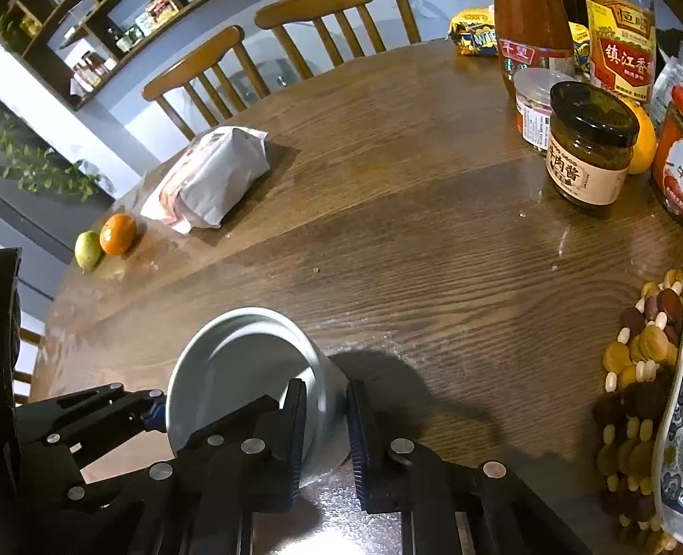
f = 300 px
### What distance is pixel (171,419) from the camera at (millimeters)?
Estimated at 113 millimeters.

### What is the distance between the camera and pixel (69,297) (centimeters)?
The camera is 41.6 centimeters from pixel (69,297).

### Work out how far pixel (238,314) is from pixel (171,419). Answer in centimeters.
6.0 centimeters or so.

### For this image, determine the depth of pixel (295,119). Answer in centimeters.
That's 33.4 centimeters.

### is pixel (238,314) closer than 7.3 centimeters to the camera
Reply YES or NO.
NO

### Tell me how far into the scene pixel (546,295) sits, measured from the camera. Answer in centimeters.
I'd estimate 13.9 centimeters.

